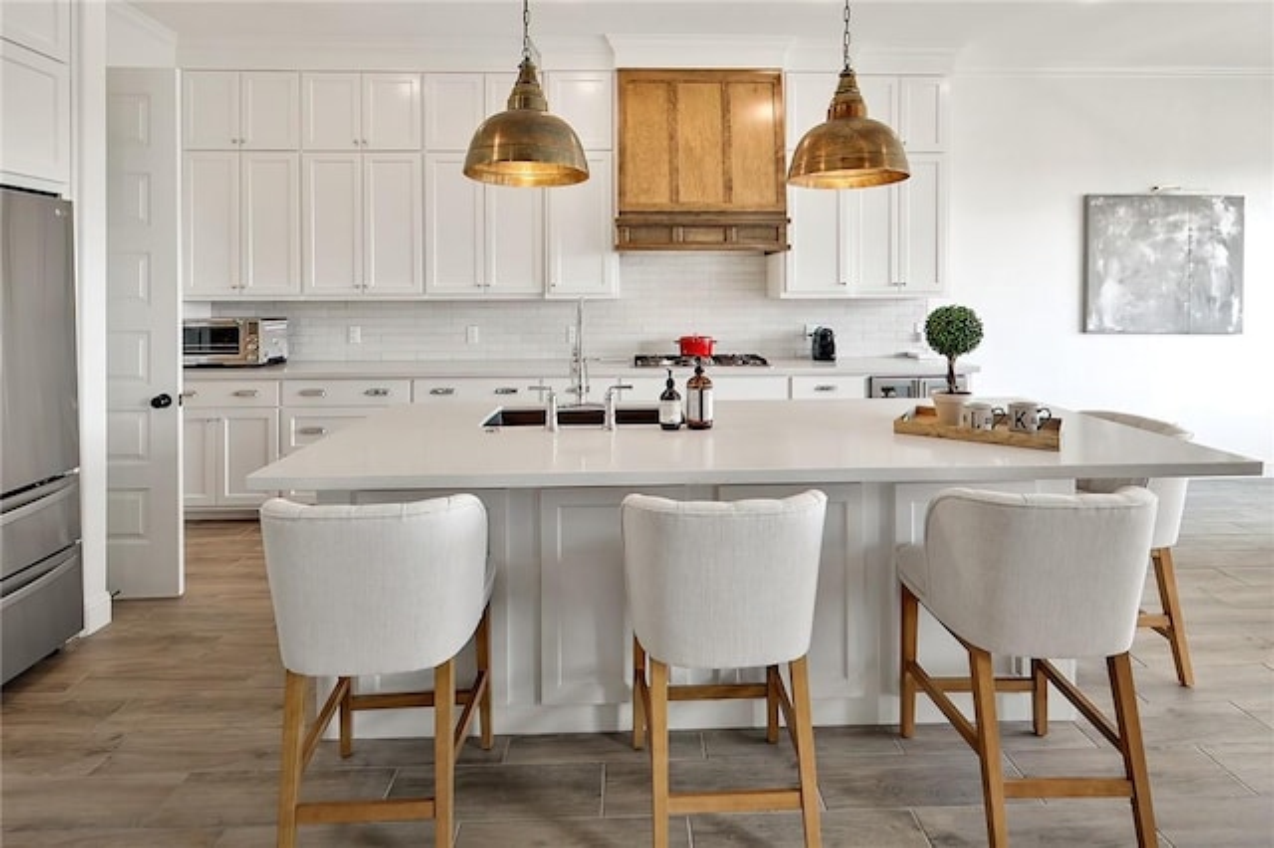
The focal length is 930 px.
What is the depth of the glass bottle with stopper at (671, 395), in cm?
298.2
